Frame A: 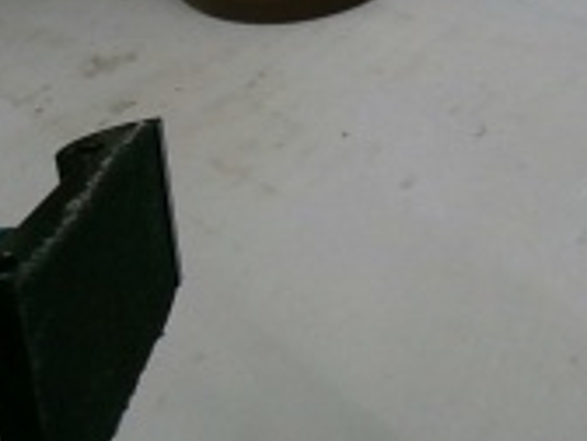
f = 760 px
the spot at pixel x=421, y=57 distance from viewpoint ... 27.1 cm.
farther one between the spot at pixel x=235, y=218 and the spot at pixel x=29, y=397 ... The spot at pixel x=235, y=218.
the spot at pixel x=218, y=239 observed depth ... 22.4 cm.
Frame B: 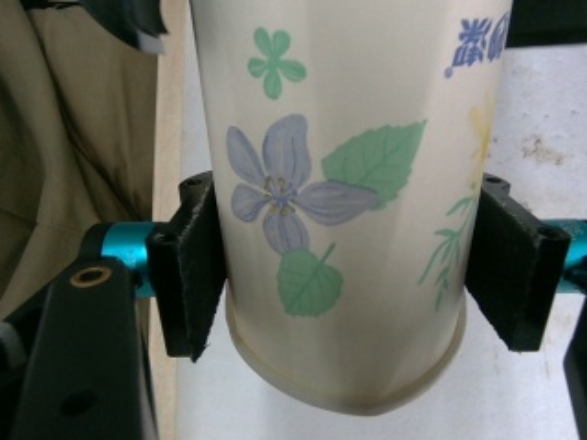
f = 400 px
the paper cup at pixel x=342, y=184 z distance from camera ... 6.8 cm.
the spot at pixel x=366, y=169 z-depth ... 6.7 cm.
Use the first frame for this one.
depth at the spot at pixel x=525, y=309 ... 18.9 cm.
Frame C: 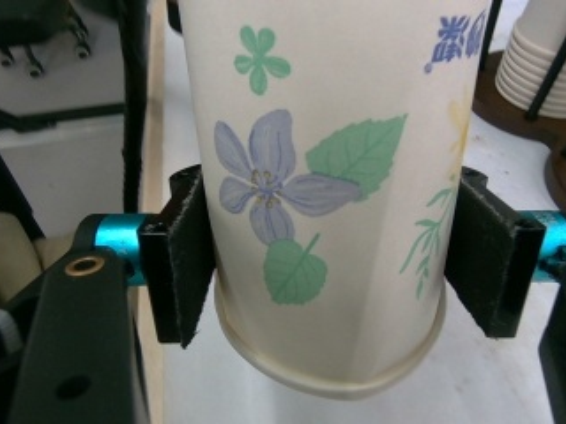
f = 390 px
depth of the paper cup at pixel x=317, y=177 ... 6.9 cm.
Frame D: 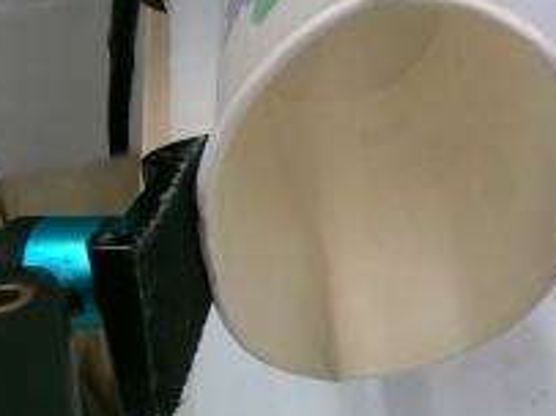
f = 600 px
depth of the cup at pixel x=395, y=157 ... 12.8 cm.
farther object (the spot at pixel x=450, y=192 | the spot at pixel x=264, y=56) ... The spot at pixel x=450, y=192.
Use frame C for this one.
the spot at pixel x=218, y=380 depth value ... 16.6 cm.
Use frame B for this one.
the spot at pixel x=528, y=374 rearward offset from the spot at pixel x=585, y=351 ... 10.3 cm.
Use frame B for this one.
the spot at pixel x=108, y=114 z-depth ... 30.6 cm.
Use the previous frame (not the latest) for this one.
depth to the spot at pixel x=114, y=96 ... 173.5 cm.
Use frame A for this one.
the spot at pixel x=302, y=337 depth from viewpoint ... 19.5 cm.
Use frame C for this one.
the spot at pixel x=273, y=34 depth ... 6.0 cm.
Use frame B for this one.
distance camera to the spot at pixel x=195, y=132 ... 19.4 cm.
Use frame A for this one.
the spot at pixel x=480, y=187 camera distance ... 22.2 cm.
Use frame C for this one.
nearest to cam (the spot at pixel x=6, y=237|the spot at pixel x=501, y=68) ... The spot at pixel x=501, y=68.
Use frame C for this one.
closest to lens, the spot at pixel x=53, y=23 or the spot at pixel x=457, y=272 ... The spot at pixel x=457, y=272.
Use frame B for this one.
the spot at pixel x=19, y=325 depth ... 6.8 cm.
